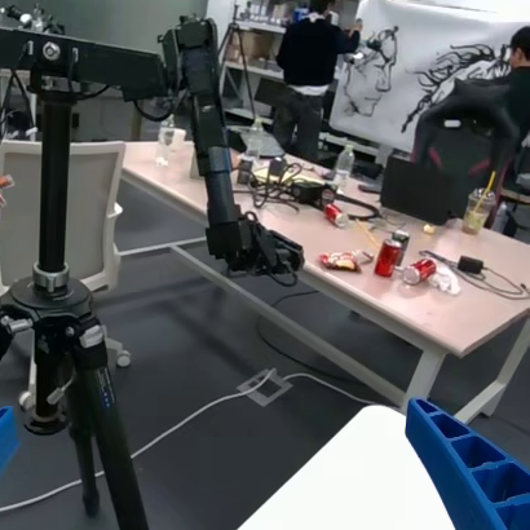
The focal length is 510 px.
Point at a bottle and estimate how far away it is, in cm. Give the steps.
Position in the image: (345, 160)
Edges: (340, 188), (348, 144)
Apparent span = √((348 - 340)² + (188 - 144)²) = 45 px
Real span ≈ 18.9 cm
Distance = focal length · real span / apparent span = 510 · 18.9 / 45 = 214.2 cm
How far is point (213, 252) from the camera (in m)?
0.586
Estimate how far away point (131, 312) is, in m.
2.489
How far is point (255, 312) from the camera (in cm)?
264.8
